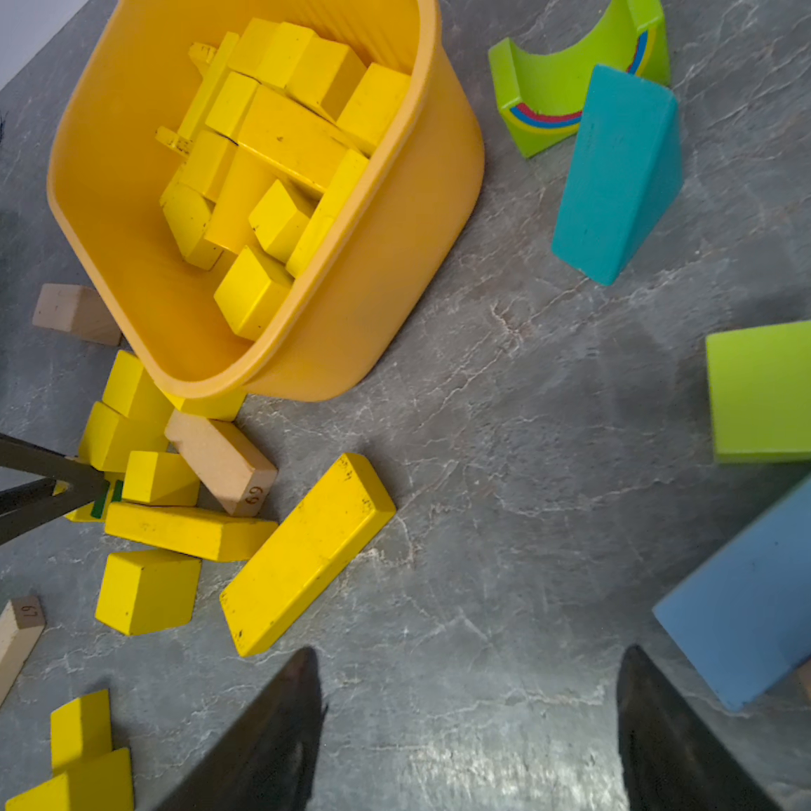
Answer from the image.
how far is the orange plastic tub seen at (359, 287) in front of gripper along the direction its pointing
Give it in metres.
Answer:
0.105 m
Find the depth of the lime-green cube seen at (780, 370). Give it in metres.
Answer:
0.116 m
In the camera's picture, would you move the gripper up or down to point at the lime-green cube seen at (780, 370)?
Answer:
up
State whether the orange plastic tub appears left or right of the gripper.
Answer:
left
Does the lime-green cube seen at (780, 370) lie on the left-hand or right-hand side of the gripper?
Answer:
right
